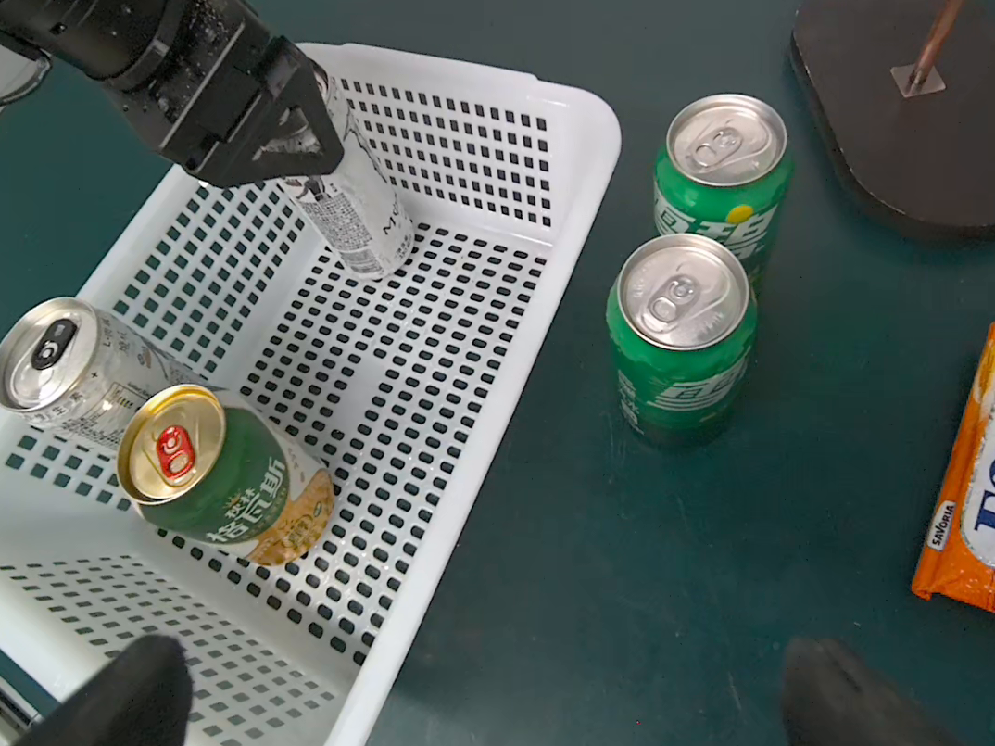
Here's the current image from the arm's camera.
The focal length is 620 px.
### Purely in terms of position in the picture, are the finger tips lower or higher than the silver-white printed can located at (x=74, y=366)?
lower

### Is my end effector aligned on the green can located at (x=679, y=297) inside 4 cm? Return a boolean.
false

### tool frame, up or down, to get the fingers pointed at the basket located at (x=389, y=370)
down

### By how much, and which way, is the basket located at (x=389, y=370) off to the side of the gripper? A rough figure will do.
6 cm to the left

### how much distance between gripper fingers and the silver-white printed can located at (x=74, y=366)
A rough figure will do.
~26 cm

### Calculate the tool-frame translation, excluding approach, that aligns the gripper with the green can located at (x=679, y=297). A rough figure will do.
9 cm to the right, then 3 cm down

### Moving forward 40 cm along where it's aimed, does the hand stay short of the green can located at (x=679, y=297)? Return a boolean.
false

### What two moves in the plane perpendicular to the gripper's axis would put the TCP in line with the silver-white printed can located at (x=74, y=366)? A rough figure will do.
18 cm to the left, then 6 cm down

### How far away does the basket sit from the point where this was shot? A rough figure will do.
~42 cm

